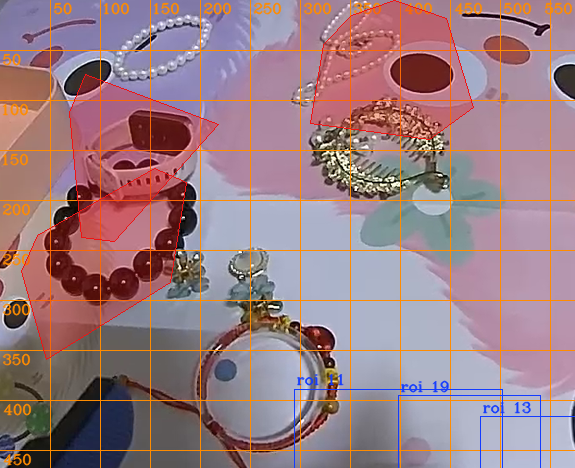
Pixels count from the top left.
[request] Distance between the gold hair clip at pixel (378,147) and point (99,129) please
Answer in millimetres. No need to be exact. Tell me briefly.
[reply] Best guess: 186 mm.
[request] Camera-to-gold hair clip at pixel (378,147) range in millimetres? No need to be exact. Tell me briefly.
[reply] Around 288 mm.
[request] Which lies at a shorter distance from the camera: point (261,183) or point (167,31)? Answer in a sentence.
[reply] Point (261,183) is in front.
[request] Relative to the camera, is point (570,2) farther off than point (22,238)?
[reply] Yes
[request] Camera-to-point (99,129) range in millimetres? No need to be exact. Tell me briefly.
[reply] 332 mm.
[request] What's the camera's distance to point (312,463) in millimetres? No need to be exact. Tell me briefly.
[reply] Roughly 201 mm from the viewpoint.
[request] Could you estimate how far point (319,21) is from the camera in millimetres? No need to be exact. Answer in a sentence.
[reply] The depth is 366 mm.
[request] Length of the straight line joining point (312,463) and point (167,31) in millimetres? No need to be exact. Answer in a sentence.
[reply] They're about 330 mm apart.
